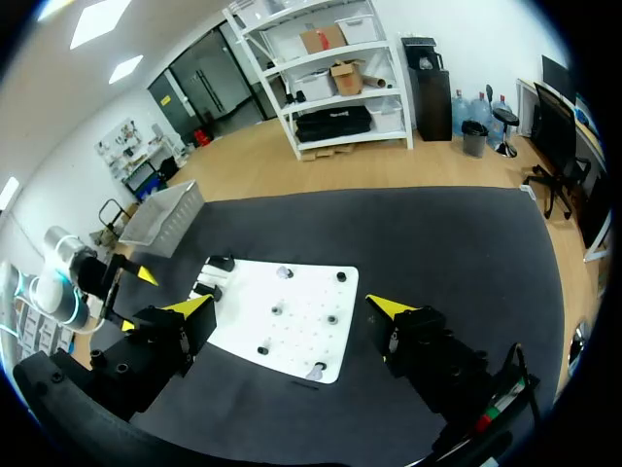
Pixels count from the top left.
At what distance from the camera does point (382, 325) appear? Roughly 7.9 centimeters
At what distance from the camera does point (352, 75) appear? Roughly 120.1 centimeters
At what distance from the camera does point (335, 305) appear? Roughly 25.0 centimeters
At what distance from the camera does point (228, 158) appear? Roughly 301.4 centimeters
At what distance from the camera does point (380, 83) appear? Roughly 130.4 centimeters
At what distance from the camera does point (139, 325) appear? Roughly 5.5 centimeters
